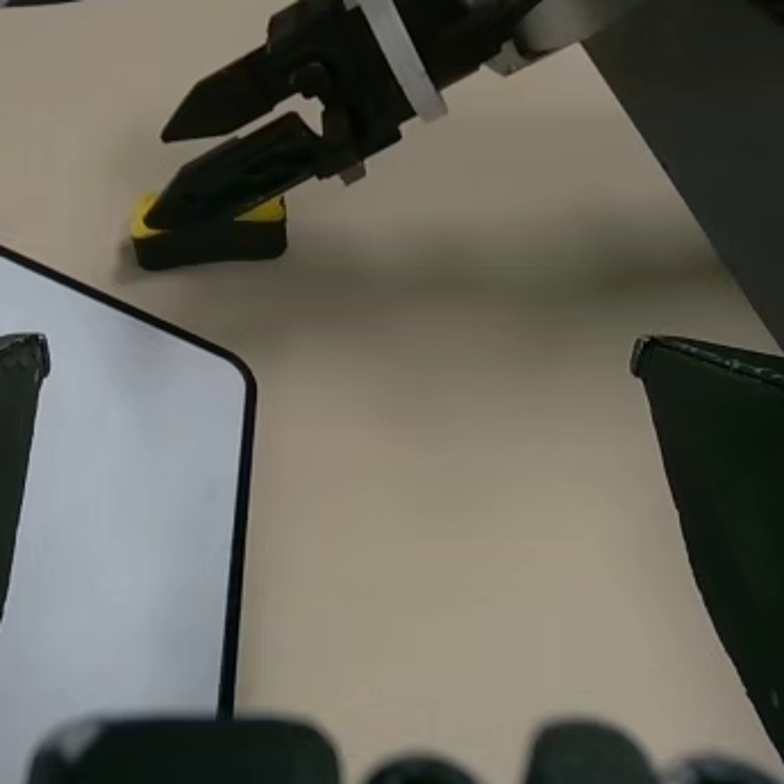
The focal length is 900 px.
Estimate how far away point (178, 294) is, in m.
0.39
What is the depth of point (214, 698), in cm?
24.1
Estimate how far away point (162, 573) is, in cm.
26.0
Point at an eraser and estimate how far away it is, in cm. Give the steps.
Location: (253, 237)
Opposite edges: (130, 232), (287, 232)
Size in the image = 287 - 130 = 157 px
Physical size: about 6.9 cm
Depth = focal length * physical size / size in the image = 900 * 6.9 / 157 = 39.6 cm
